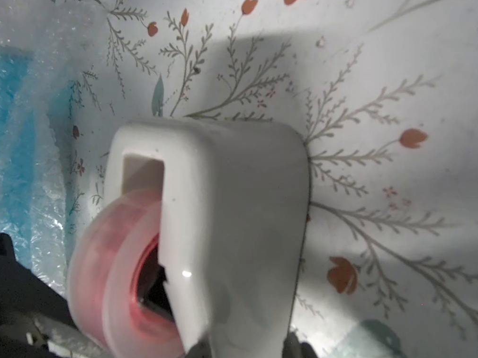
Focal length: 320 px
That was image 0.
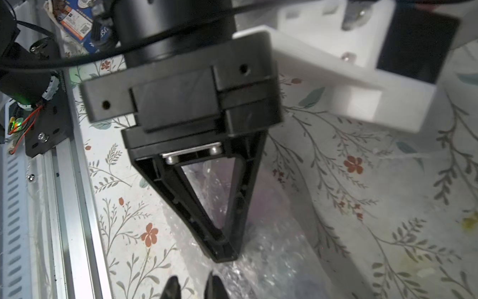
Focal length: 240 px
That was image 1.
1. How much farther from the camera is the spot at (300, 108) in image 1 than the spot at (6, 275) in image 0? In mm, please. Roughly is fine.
105mm
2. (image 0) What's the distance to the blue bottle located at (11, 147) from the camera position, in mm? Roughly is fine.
214mm
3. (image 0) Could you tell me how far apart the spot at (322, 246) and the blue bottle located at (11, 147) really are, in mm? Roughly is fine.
208mm
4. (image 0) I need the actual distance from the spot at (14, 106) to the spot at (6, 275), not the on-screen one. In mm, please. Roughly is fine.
121mm
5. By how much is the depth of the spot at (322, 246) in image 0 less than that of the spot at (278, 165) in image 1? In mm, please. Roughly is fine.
113mm
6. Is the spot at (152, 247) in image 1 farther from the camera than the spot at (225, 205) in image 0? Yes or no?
yes
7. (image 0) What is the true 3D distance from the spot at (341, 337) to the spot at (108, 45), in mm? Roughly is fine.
204mm
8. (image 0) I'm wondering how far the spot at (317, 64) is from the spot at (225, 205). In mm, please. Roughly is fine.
59mm
